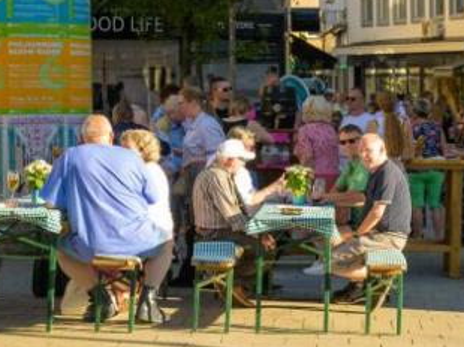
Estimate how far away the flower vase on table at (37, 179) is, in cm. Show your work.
Endpoints: (41, 159), (32, 204)
Physical size ≈ 33.9 cm
Size in pixels = √((41 - 32)² + (204 - 159)²) = 46 px
Focal length ≈ 1390 px
Distance from the camera = focal length · physical size / size in pixels = 1390 · 33.9 / 46 = 1024.4 cm
